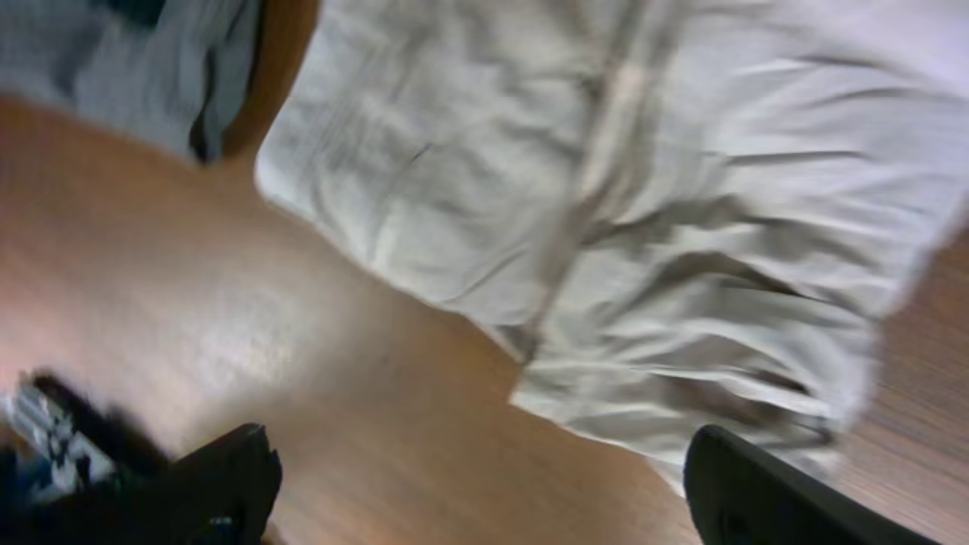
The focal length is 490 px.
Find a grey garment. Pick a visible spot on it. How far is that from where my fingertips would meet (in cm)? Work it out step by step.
Where the fingertips would meet: pixel (479, 451), depth ≈ 9.5 cm
Grey garment: pixel (651, 179), depth ≈ 23.4 cm
Forward = object depth - fingertip depth = 23.4 - 9.5 = 13.9 cm
Right of the fingertips ≈ 8.2 cm
Down from the fingertips ≈ -7.8 cm
Total distance = √(forward² + right² + down²) = √(13.9² + 8.2² + (-7.8)²) = 17.9 cm
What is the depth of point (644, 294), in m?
0.223
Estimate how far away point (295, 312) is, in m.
0.399
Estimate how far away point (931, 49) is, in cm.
20.0
